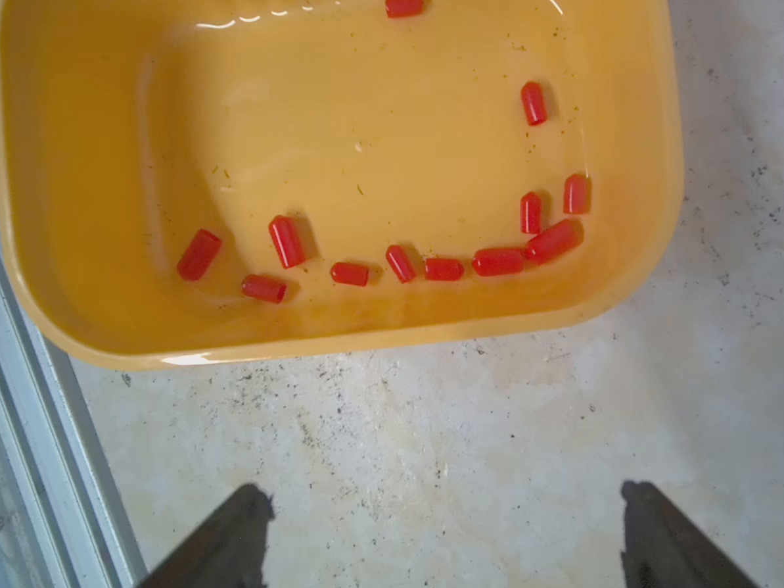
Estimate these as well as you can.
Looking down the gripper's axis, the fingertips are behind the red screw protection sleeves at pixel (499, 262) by 0.13 m.
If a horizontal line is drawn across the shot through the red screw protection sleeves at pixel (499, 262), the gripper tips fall below it.
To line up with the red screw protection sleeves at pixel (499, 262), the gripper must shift right.
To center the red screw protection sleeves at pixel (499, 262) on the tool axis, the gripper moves 0.02 m to the right and 0.02 m down.
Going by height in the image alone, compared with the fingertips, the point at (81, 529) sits lower.
